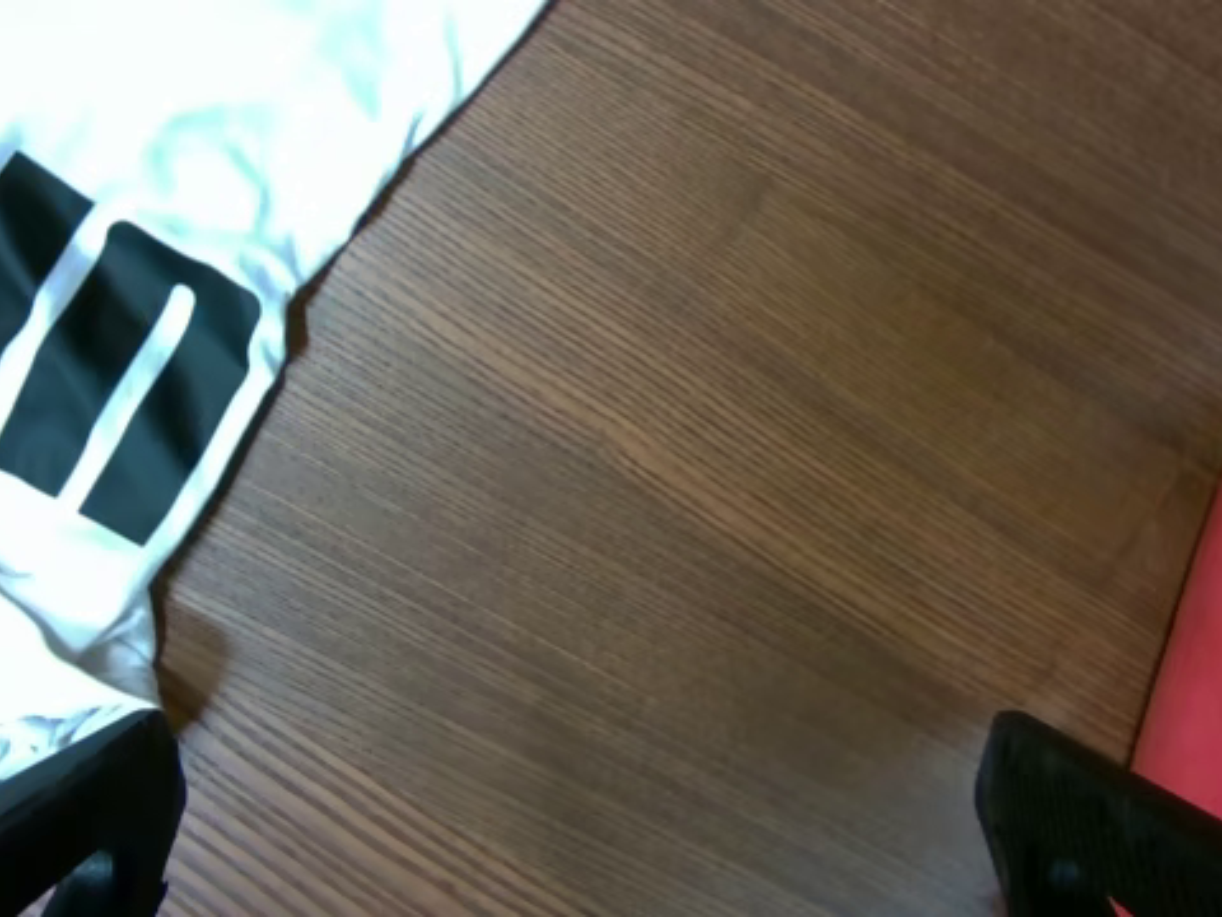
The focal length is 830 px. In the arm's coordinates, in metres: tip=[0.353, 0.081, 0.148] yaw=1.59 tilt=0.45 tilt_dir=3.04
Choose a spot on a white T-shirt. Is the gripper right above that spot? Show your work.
White T-shirt: at (80, 174)
Where the gripper would land: (552, 565)
Offset right in the image ≈ -0.130 m
Offset up in the image ≈ 0.109 m
Image right, in the arm's axes = (cos(yaw), sin(yaw)) = (cos(1.59), sin(1.59)) = (-0.019, 1.000)
Image up, in the arm's axes = (-sin(yaw), cos(yaw)) = (-1.000, -0.019)
Move = offset right × image right + offset up × image up = -0.130 × (-0.019, 1.000) + 0.109 × (-1.000, -0.019) = (-0.107, -0.132) m
Goal = tip + move = (0.353, 0.081) + (-0.107, -0.132) = (0.246, -0.051) m
Length of the move = √((-0.107)² + (-0.132)²) = 0.170 m
Lined up (within 0.02 m)? 0.170 ≥ 0.02, so no
